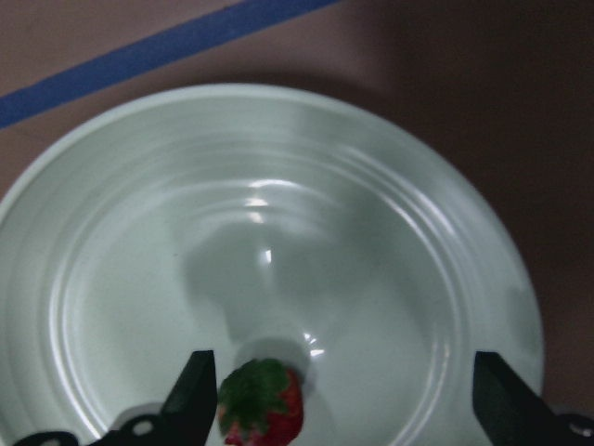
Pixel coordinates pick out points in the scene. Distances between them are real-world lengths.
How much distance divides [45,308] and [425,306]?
0.139 meters

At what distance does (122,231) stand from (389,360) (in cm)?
11.0

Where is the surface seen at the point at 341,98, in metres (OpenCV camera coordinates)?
(0.012, -0.041, 0.143)

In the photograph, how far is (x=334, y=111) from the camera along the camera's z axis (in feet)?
0.383

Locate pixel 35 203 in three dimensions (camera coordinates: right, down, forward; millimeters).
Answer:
(-86, -6, 138)

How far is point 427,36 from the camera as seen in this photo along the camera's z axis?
0.136 meters

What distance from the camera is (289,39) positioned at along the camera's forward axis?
0.453ft

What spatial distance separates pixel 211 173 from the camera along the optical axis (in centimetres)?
14.5

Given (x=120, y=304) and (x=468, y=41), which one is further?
(x=120, y=304)

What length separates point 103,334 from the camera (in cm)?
16.8

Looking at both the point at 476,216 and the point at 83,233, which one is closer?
the point at 476,216

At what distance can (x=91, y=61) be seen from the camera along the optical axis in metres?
0.144

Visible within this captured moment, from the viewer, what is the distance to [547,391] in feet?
0.565

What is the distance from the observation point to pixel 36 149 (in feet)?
0.509

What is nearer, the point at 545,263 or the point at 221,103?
the point at 221,103

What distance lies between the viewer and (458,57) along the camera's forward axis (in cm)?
13.7

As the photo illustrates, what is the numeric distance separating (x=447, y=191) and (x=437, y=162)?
0.043ft

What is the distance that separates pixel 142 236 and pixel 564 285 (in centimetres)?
15.4

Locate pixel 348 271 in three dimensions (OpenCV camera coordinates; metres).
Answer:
(0.016, 0.018, 0.157)

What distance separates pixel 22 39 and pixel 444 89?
14.0 cm

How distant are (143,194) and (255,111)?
0.169 feet
